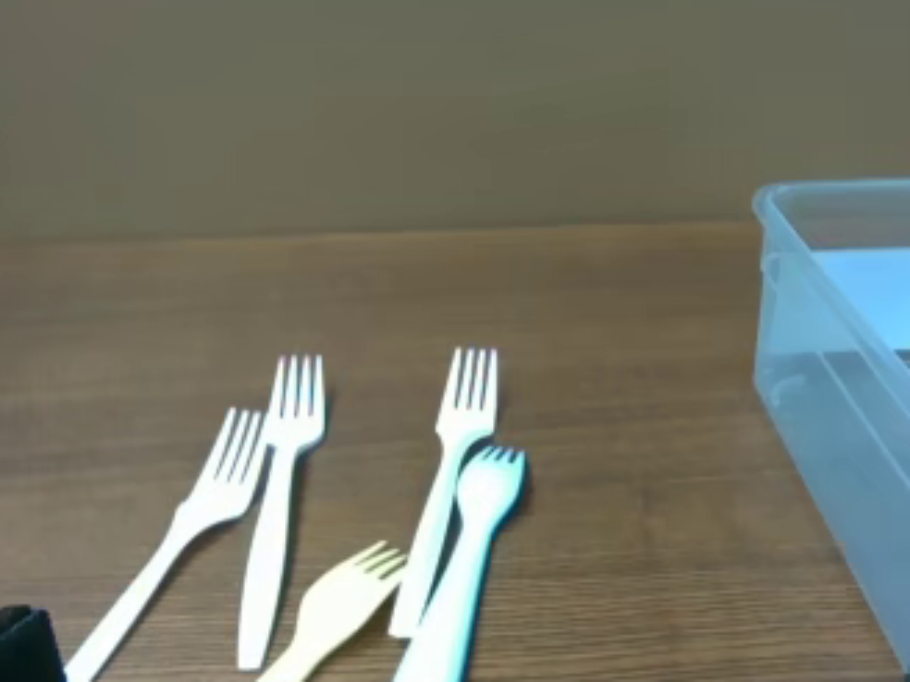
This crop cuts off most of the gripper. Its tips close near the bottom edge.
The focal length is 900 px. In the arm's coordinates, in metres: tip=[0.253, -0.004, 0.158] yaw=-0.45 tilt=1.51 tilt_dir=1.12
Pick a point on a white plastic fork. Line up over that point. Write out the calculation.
White plastic fork: pixel (217, 505)
Where the gripper would land: below the image
Gap right in the image ≈ -0.118 m
Gap up in the image ≈ 0.225 m
Image right, in the arm's axes = (cos(yaw), sin(yaw)) = (cos(-0.45), sin(-0.45)) = (0.900, -0.435)
Image up, in the arm's axes = (-sin(yaw), cos(yaw)) = (0.435, 0.900)
Move = gap right · image right + gap up · image up = -0.118 · (0.900, -0.435) + 0.225 · (0.435, 0.900) = (-0.008, 0.254) m
Goal = tip + move = (0.253, -0.004) + (-0.008, 0.254) = (0.245, 0.250) m
Length of the move = √((-0.008)² + 0.254²) = 0.254 m
Already lined up (within 0.02 m)? 0.254 ≥ 0.02, so no
